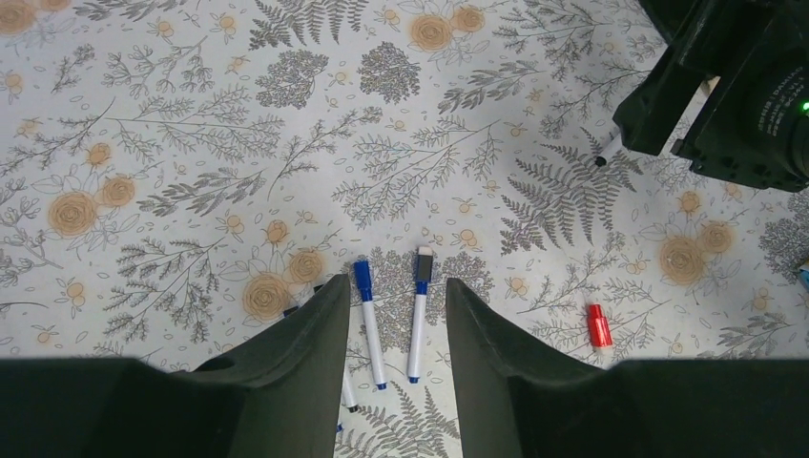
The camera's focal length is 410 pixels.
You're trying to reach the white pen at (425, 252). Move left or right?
Right.
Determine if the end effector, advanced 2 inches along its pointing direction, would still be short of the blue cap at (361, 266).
Yes.
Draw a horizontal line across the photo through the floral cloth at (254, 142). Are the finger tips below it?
Yes.
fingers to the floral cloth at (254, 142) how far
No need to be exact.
Approximately 11 inches.
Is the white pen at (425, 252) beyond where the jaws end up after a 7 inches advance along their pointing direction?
No.
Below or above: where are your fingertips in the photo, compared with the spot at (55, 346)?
Above.
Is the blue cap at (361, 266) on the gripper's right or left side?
Left.
